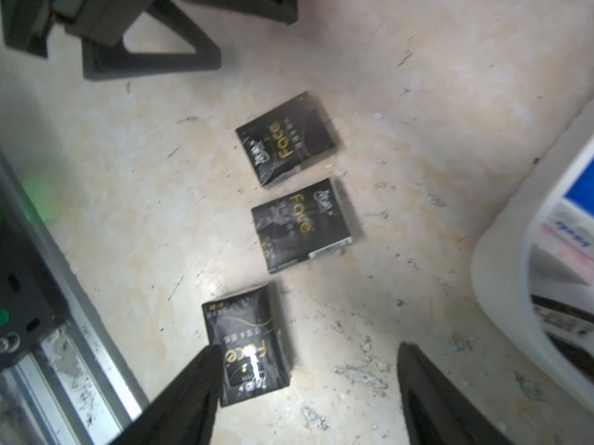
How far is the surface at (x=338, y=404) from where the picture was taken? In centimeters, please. About 17.8 cm.
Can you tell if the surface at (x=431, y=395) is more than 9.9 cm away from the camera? No.
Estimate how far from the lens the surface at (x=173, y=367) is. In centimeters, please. About 18.8 cm from the camera.
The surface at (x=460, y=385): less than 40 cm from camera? Yes.
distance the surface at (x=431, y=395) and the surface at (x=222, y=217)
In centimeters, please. Just about 16.8 cm.
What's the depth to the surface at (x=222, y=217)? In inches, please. 7.8 in, roughly.
